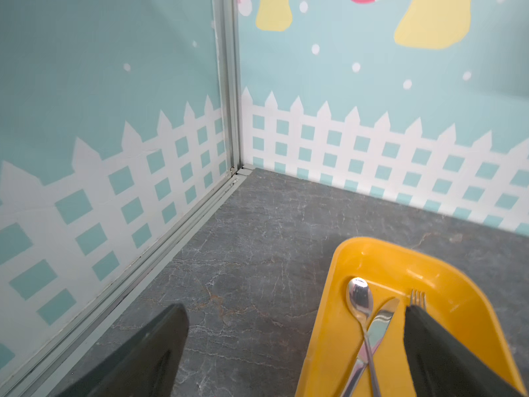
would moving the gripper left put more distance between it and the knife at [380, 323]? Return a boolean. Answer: True
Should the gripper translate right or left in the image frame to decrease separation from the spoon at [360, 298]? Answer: Right
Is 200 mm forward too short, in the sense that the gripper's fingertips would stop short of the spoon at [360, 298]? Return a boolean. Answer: False
